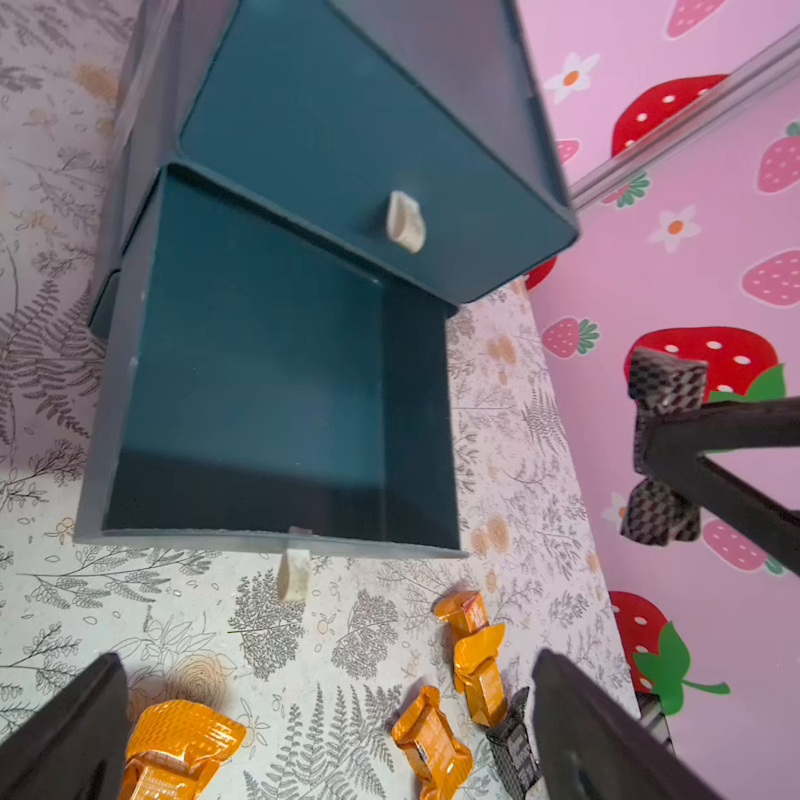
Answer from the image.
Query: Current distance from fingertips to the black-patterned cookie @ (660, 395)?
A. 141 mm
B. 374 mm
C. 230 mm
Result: A. 141 mm
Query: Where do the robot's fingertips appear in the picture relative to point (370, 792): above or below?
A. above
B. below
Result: A. above
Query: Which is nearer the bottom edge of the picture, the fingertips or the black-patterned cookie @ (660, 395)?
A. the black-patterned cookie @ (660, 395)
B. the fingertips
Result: B. the fingertips
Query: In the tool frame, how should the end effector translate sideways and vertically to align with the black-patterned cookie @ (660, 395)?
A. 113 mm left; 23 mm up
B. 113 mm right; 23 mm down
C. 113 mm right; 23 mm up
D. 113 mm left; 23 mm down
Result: C. 113 mm right; 23 mm up
